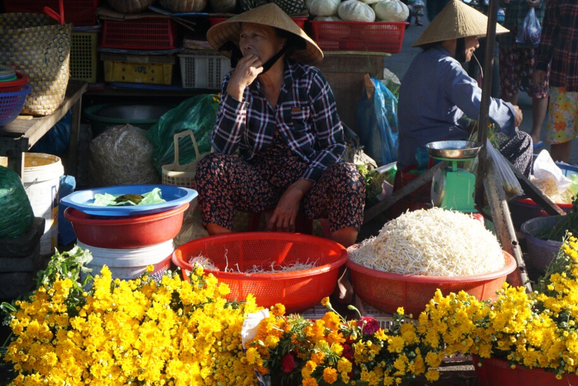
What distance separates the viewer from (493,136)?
4788 millimetres

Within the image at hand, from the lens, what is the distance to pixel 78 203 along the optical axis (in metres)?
3.43

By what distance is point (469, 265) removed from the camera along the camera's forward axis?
129 inches

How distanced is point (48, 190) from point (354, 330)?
2.18m

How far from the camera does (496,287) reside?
131 inches

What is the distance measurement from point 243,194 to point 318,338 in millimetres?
1314

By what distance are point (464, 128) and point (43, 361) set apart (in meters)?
2.78

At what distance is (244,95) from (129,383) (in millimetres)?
1792

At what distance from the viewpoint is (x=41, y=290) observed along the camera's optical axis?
2804mm

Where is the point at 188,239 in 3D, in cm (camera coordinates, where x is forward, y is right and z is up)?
(442, -55, -25)

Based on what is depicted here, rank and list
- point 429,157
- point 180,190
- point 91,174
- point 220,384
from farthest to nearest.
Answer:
1. point 91,174
2. point 429,157
3. point 180,190
4. point 220,384

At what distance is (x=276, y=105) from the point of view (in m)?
4.13

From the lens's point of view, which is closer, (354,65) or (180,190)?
(180,190)

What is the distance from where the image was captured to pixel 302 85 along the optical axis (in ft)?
13.5

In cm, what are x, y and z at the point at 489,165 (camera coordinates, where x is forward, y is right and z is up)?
(416, 105, 14)

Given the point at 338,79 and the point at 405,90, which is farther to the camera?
the point at 338,79

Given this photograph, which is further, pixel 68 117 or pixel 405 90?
pixel 68 117

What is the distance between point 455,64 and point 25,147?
7.57 feet

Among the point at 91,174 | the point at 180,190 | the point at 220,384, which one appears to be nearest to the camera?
the point at 220,384

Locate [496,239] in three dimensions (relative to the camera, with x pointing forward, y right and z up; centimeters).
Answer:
(370, 96, -22)

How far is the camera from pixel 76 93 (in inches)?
207

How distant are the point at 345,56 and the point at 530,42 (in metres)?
2.32

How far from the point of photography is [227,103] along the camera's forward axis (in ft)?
13.2
